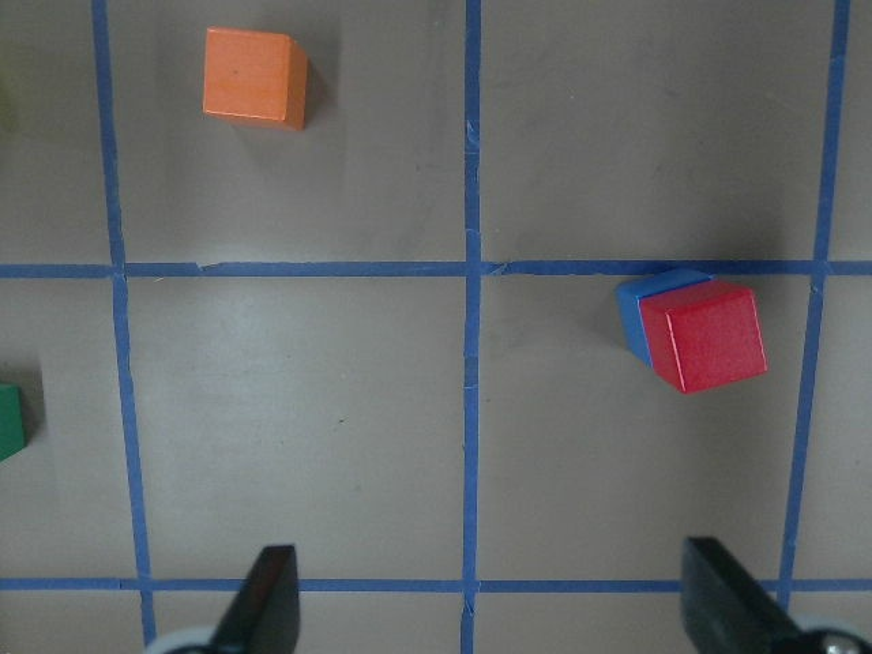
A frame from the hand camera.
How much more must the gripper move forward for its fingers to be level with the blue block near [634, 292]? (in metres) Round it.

It's 0.25 metres.

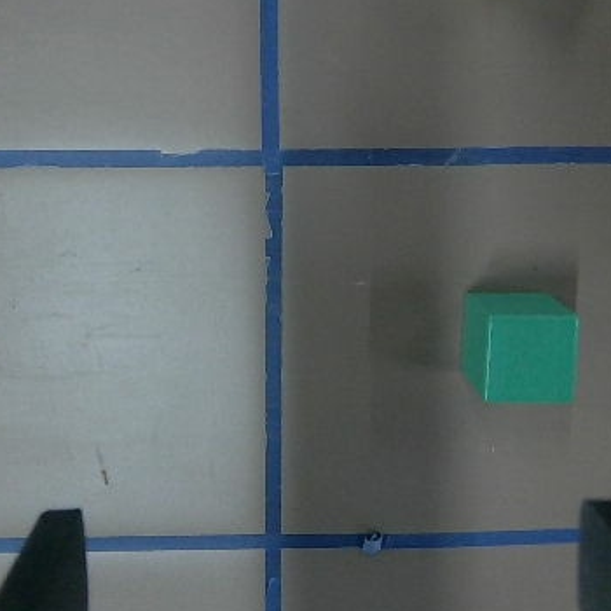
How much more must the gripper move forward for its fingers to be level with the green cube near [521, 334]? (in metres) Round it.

It's 0.27 metres.

